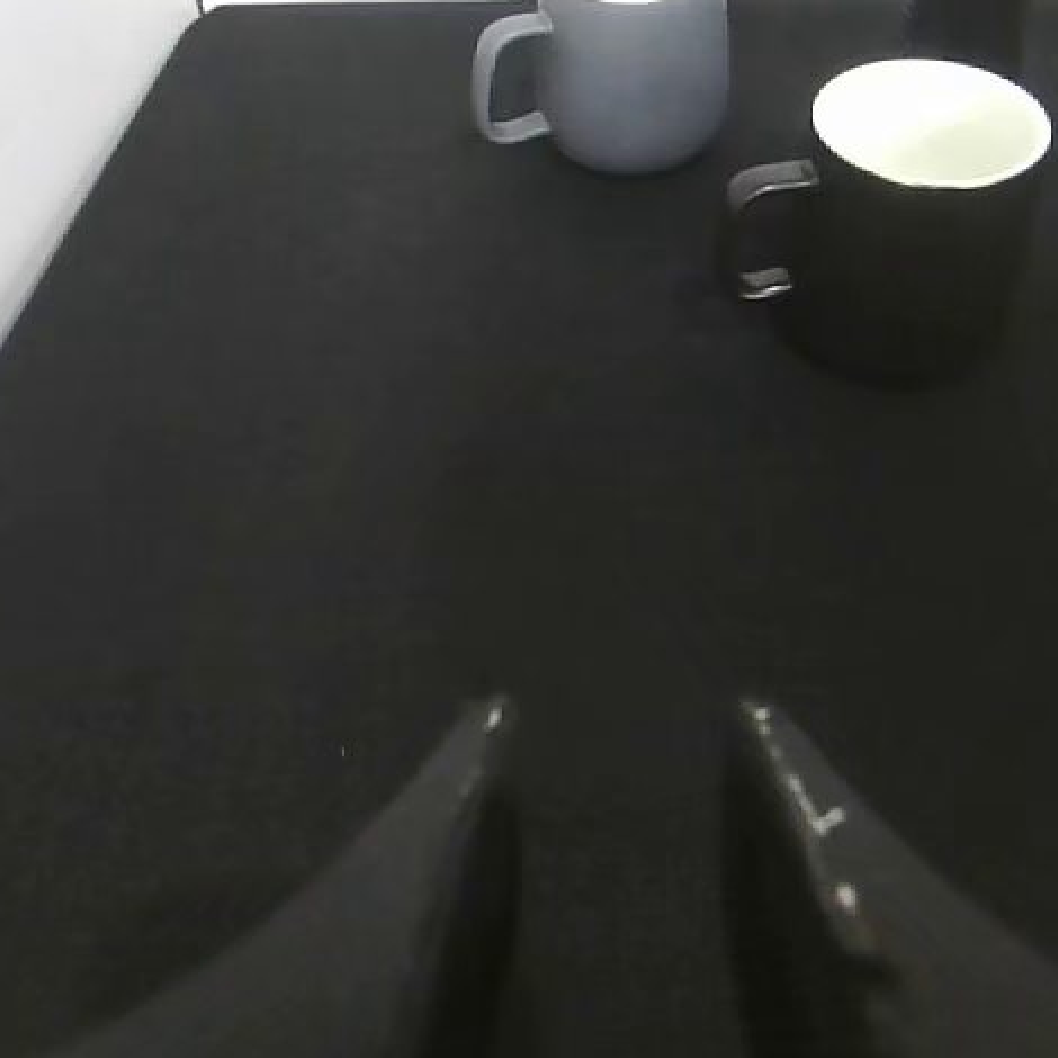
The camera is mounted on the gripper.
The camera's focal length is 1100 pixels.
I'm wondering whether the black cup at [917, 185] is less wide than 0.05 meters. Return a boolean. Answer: false
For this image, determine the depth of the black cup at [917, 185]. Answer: 358 millimeters
